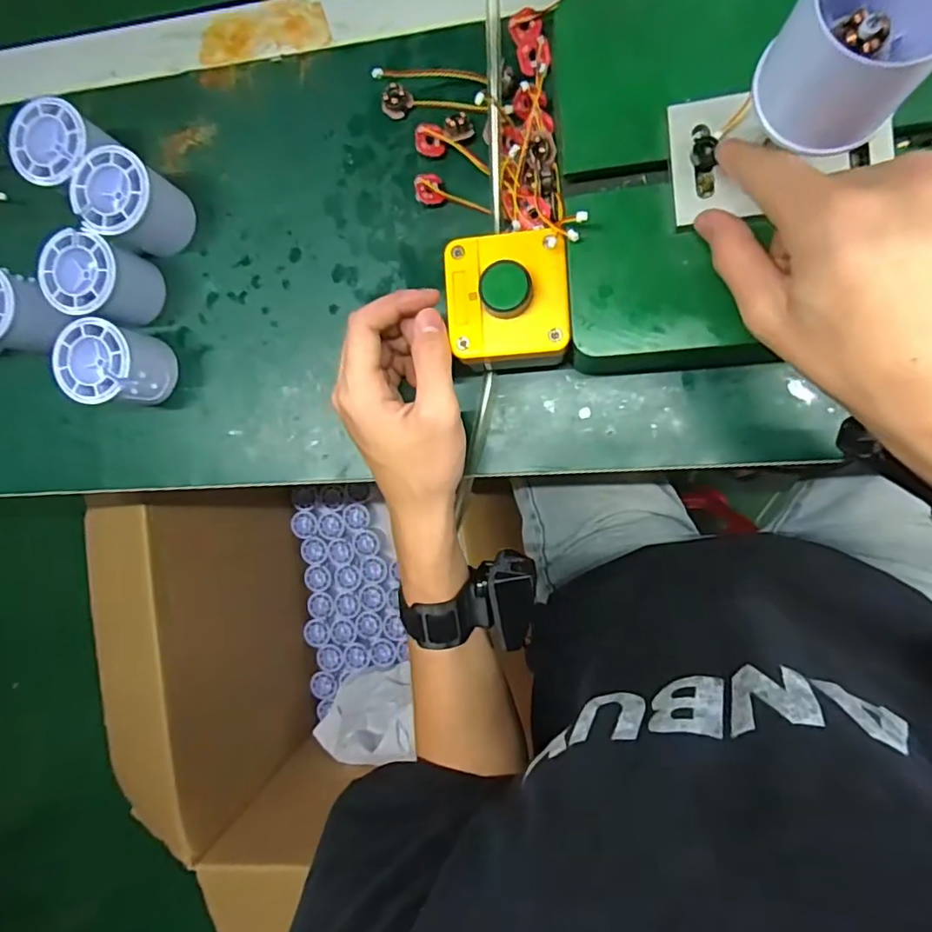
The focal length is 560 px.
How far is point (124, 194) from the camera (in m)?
0.354
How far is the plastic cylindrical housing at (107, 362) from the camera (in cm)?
38.6
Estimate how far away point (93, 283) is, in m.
0.360
